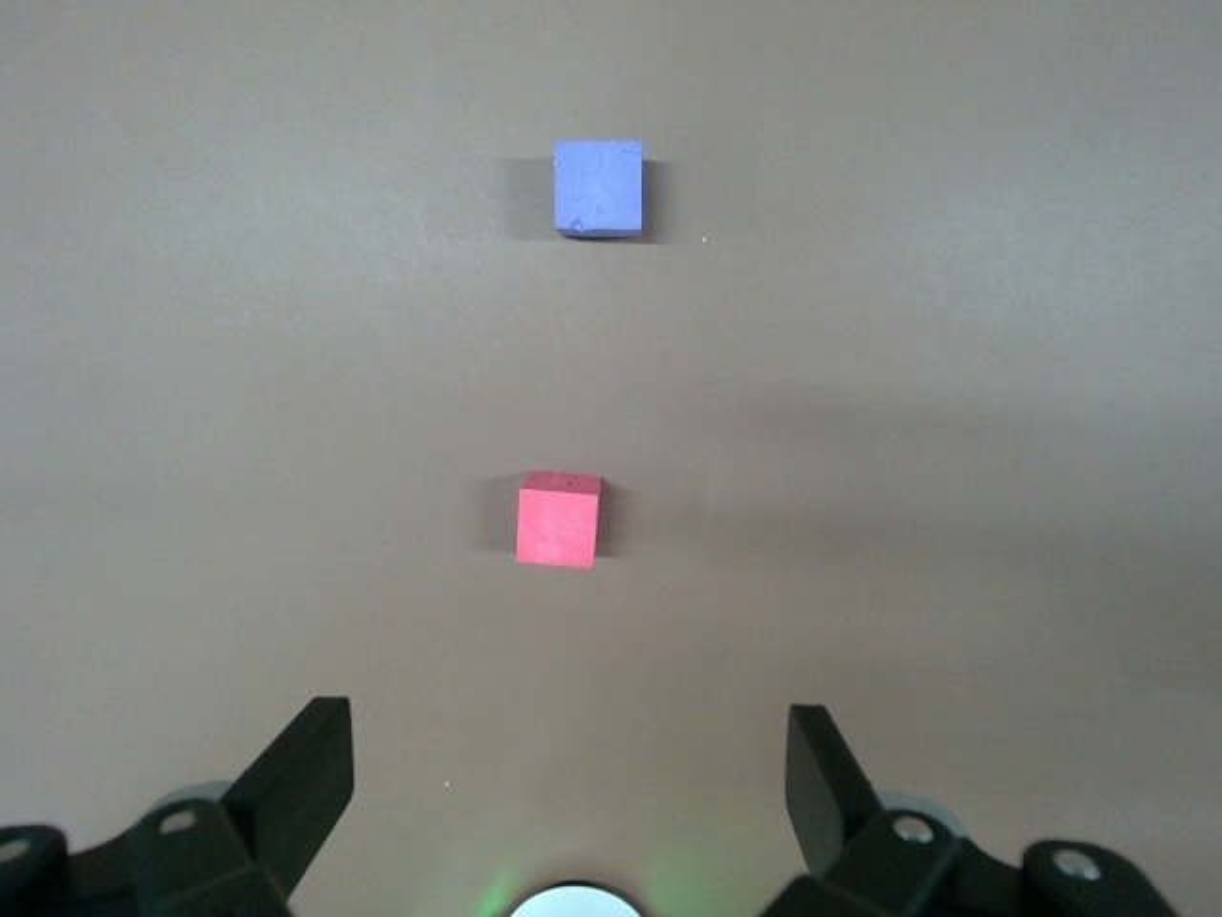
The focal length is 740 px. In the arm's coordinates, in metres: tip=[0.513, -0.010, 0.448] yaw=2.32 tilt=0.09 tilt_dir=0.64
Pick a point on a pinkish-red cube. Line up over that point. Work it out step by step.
Pinkish-red cube: pixel (558, 505)
Where the gripper would land: (609, 446)
Offset right in the picture ≈ -0.039 m
Offset up in the picture ≈ -0.036 m
Picture right, in the arm's axes = (cos(yaw), sin(yaw)) = (cos(2.32), sin(2.32)) = (-0.681, 0.732)
Picture up, in the arm's axes = (-sin(yaw), cos(yaw)) = (-0.732, -0.681)
Move = offset right * picture right + offset up * picture up = -0.039 * (-0.681, 0.732) + (-0.036) * (-0.732, -0.681) = (0.053, -0.004) m
Target = tip + move = (0.513, -0.010) + (0.053, -0.004) = (0.566, -0.014) m
Length of the move = sqrt(0.053^2 + (-0.004)^2) = 0.053 m
Lined up before the move (within 0.02 m)? 0.053 >= 0.02, so no
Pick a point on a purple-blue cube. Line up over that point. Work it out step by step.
Purple-blue cube: pixel (600, 172)
Where the gripper would land: (609, 446)
Offset right in the picture ≈ -0.002 m
Offset up in the picture ≈ 0.202 m
Picture right, in the arm's axes = (cos(yaw), sin(yaw)) = (cos(2.32), sin(2.32)) = (-0.681, 0.732)
Picture up, in the arm's axes = (-sin(yaw), cos(yaw)) = (-0.732, -0.681)
Move = offset right * picture right + offset up * picture up = -0.002 * (-0.681, 0.732) + 0.202 * (-0.732, -0.681) = (-0.147, -0.139) m
Target = tip + move = (0.513, -0.010) + (-0.147, -0.139) = (0.366, -0.149) m
Length of the move = sqrt((-0.147)^2 + (-0.139)^2) = 0.202 m
Lined up before the move (within 0.02 m)? 0.202 >= 0.02, so no
